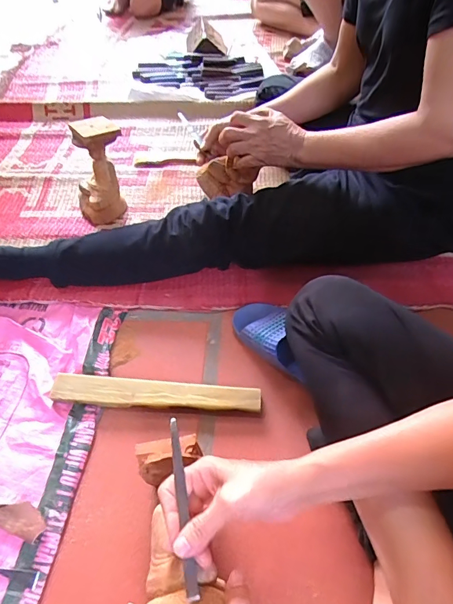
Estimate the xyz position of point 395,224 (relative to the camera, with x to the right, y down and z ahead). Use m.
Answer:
(0.264, -0.121, 0.617)

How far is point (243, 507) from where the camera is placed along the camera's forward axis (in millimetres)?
324

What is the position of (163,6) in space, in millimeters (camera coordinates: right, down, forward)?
(-262, -1220, 1636)

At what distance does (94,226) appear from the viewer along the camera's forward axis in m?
0.784

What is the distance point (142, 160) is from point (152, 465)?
729mm

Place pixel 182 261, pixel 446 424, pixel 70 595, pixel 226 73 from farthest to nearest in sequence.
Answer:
pixel 226 73 → pixel 182 261 → pixel 70 595 → pixel 446 424

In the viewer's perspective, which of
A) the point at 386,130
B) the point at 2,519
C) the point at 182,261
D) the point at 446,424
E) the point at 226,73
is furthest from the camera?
the point at 226,73

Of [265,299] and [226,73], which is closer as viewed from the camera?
[265,299]

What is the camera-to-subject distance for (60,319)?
2.085 feet

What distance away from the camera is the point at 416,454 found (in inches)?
13.47

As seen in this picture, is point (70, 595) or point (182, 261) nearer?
point (70, 595)

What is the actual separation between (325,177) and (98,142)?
40.2 centimetres

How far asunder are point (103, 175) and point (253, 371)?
47.8cm

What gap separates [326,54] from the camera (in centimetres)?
123.9

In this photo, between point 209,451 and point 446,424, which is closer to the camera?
point 446,424

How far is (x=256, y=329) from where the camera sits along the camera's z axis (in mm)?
575

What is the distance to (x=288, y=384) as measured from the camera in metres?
0.558

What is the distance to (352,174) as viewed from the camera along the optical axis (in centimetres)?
63.5

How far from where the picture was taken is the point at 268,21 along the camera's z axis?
1.563 meters

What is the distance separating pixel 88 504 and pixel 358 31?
81.1 cm

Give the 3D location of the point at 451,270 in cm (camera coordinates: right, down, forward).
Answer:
(38.8, -5.4, 68.3)

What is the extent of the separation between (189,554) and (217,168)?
0.638 m

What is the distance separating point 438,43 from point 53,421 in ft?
2.181
